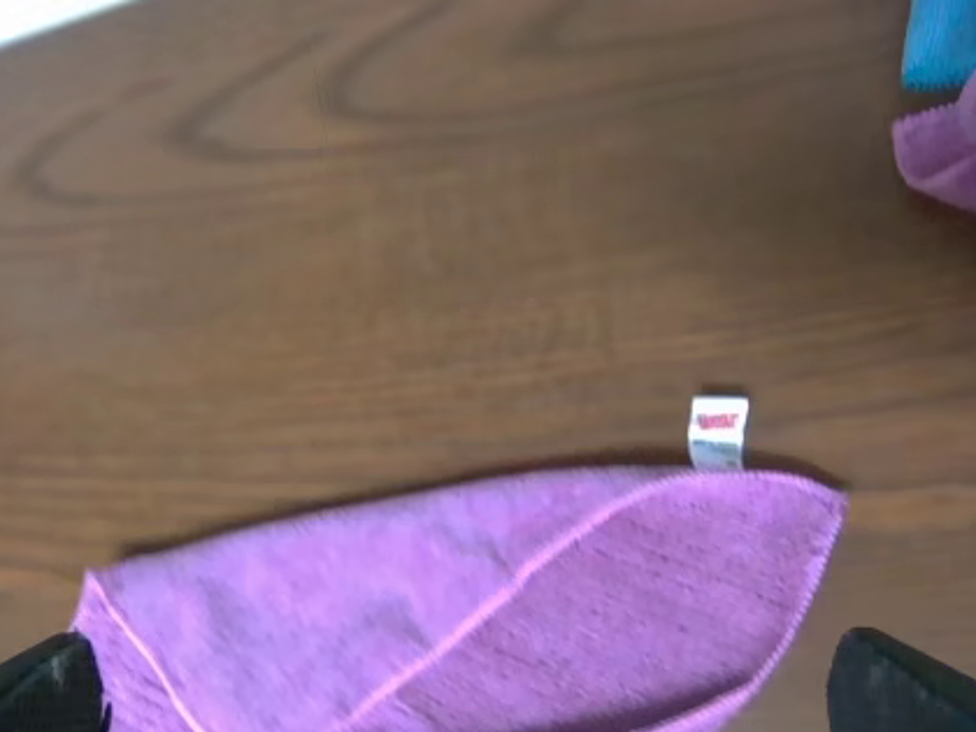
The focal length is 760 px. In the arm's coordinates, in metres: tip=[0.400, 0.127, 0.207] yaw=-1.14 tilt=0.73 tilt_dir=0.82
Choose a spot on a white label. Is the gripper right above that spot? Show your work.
White label: at (721, 410)
Where the gripper would land: (630, 629)
Error right in the image ≈ 0.040 m
Error up in the image ≈ 0.084 m
Image right, in the arm's axes = (cos(yaw), sin(yaw)) = (cos(-1.14), sin(-1.14)) = (0.418, -0.909)
Image up, in the arm's axes = (-sin(yaw), cos(yaw)) = (0.909, 0.418)
Move = error right × image right + error up × image up = 0.040 × (0.418, -0.909) + 0.084 × (0.909, 0.418) = (0.093, -0.001) m
Target = tip + move = (0.400, 0.127) + (0.093, -0.001) = (0.493, 0.126) m
Distance to move = √(0.093² + (-0.001)²) = 0.093 m
Lined up (within 0.02 m)? 0.093 ≥ 0.02, so no
